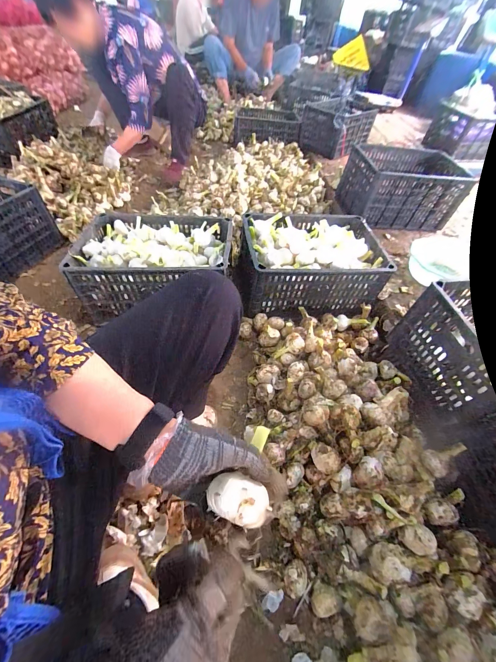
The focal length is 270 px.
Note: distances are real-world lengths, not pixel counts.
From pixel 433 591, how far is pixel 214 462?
52.9cm

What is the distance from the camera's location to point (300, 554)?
0.506 meters

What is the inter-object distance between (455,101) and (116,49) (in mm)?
1921

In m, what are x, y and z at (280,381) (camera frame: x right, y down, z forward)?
(0.087, 0.138, 0.735)

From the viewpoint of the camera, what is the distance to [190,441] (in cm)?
25.6

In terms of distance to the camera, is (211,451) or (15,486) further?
(211,451)

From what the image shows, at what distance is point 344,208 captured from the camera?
1.197m

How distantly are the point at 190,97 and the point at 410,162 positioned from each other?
3.628ft

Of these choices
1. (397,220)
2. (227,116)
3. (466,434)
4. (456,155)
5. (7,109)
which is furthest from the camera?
(227,116)

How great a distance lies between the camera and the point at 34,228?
100.0 centimetres

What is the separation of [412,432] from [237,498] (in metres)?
0.587

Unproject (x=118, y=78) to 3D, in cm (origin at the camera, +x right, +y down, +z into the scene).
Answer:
(-63.7, -124.5, 133.2)

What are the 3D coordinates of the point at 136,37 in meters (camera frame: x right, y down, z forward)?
(-0.505, -1.323, 1.220)

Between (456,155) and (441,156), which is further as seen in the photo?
(456,155)

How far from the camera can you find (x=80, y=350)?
0.270m

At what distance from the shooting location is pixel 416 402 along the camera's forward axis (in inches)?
28.35

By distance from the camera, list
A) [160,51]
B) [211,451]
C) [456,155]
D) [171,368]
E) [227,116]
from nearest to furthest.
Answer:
[211,451] → [171,368] → [160,51] → [456,155] → [227,116]

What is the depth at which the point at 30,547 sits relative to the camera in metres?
0.215

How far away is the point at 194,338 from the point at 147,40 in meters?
1.644

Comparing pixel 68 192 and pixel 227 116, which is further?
pixel 227 116

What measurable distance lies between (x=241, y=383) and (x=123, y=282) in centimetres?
42.6

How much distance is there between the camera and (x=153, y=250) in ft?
2.566

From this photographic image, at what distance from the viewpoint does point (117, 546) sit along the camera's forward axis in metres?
0.472
